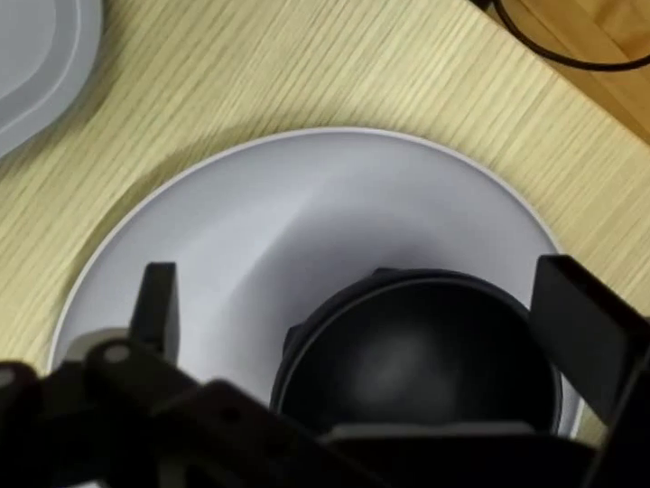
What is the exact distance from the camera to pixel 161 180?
291mm

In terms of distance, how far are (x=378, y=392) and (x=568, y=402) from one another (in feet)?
0.33

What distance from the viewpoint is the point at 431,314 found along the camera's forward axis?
1.049 feet

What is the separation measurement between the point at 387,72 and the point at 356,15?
2.9cm

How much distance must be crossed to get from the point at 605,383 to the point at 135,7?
226 mm

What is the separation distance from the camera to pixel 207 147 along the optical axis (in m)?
0.29

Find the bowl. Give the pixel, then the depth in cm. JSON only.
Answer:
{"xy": [415, 354], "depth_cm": 33.0}

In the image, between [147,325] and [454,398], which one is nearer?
[147,325]

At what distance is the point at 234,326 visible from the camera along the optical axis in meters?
0.32

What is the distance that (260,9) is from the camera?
0.28 metres

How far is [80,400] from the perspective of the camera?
0.10 m

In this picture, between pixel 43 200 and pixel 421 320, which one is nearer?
pixel 43 200

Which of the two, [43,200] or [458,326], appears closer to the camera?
[43,200]

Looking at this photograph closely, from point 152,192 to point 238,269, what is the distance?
0.06m

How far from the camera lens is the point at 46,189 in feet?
0.92

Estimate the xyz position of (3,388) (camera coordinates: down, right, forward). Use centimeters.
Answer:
(2.3, -5.0, 9.9)

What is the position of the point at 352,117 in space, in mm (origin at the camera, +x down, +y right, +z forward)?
(-58, 12, 305)

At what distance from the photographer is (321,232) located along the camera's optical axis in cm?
31.4
